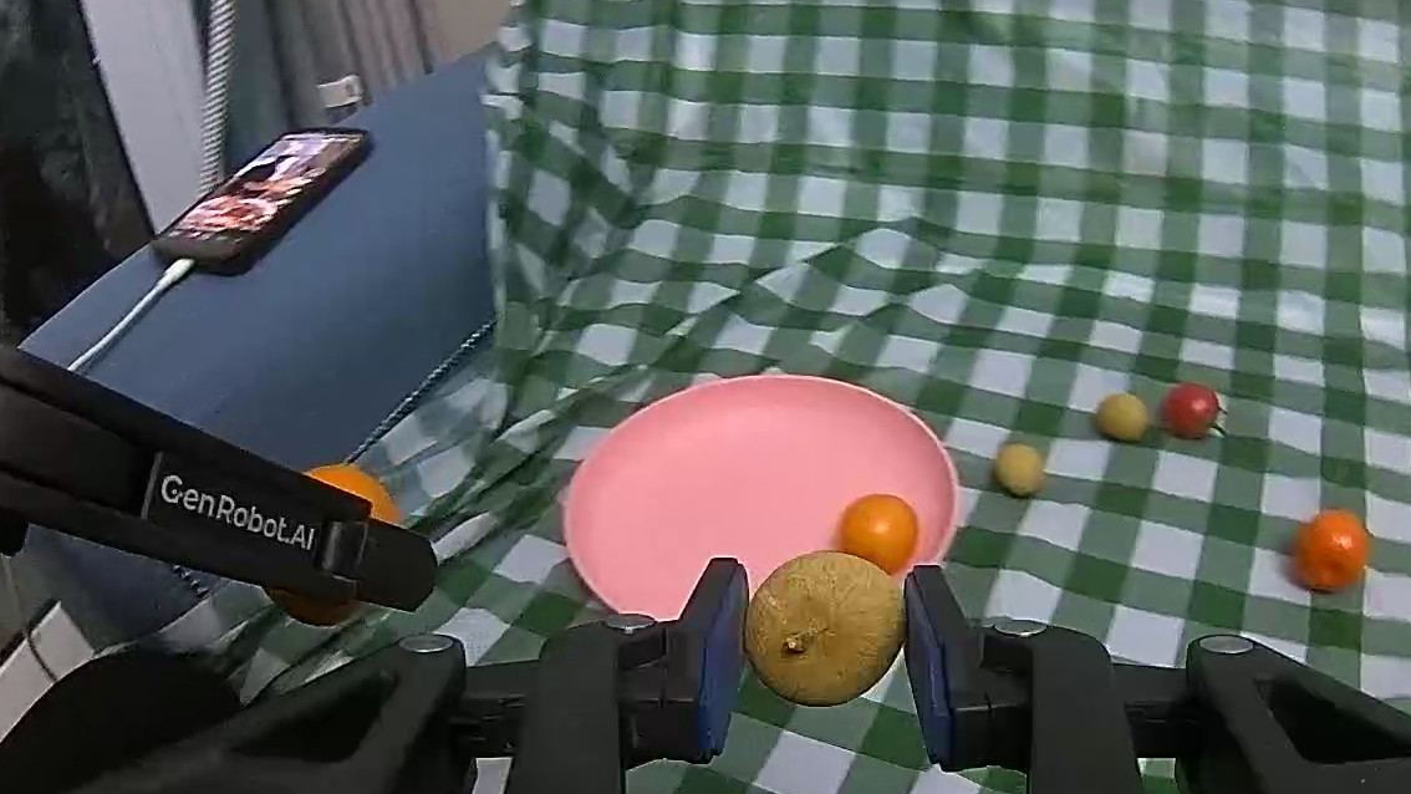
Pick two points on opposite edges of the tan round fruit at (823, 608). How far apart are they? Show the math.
Real size ≈ 2.2 cm
Edges: (823, 551), (823, 705)
Size in the image = 705 − 551 = 154 px
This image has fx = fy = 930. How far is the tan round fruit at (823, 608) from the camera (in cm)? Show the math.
Depth = focal length × real size / size in the image = 930 × 2.2 / 154 = 13.3 cm
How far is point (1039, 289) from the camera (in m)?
0.630
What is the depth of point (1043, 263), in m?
0.655
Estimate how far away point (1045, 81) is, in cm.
66.9
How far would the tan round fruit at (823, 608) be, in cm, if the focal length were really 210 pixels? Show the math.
Depth = focal length × real size / size in the image = 210 × 2.2 / 154 = 3.0 cm
